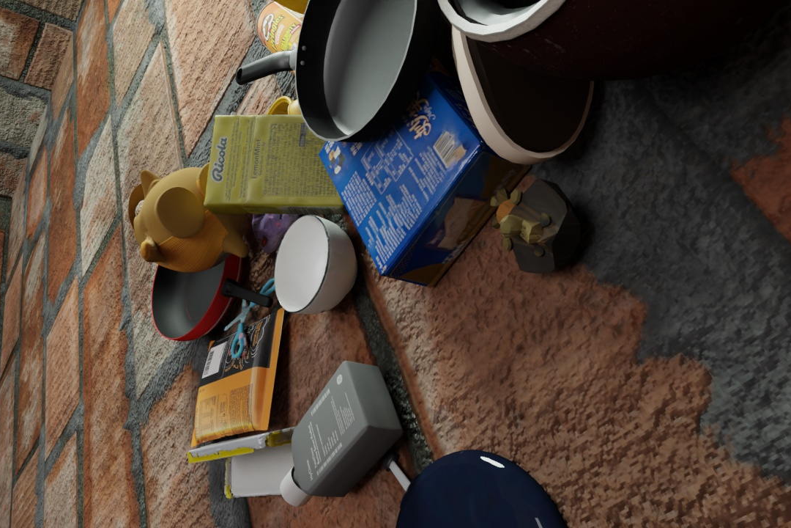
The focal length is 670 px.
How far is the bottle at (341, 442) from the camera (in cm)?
69.1
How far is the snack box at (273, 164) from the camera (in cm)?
82.2
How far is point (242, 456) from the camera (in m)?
0.79
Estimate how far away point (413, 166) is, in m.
0.63
